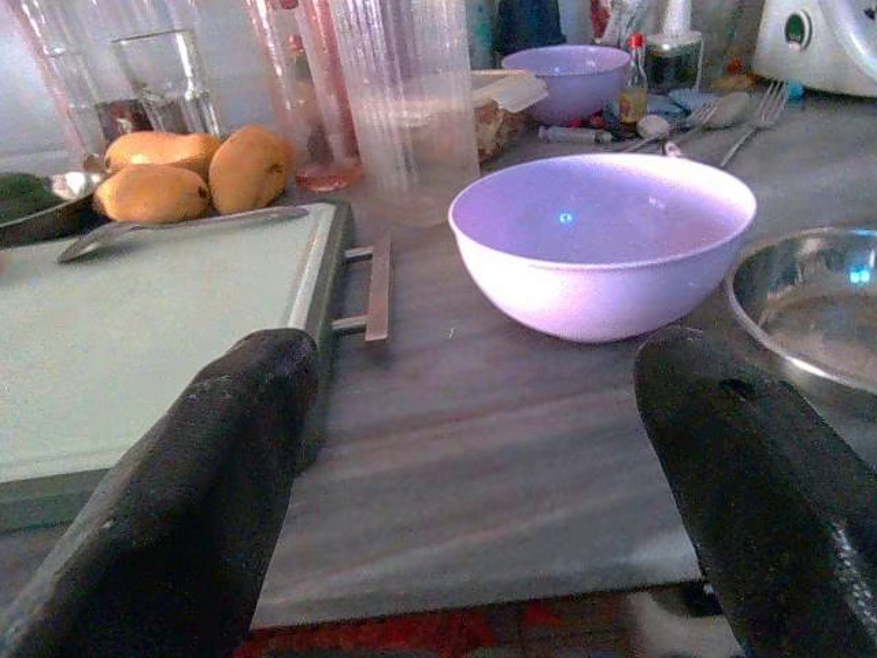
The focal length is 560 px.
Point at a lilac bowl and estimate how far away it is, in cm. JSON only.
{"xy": [600, 239], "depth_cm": 30.6}
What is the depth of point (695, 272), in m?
0.21
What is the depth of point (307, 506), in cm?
21.3
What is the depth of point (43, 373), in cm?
27.6
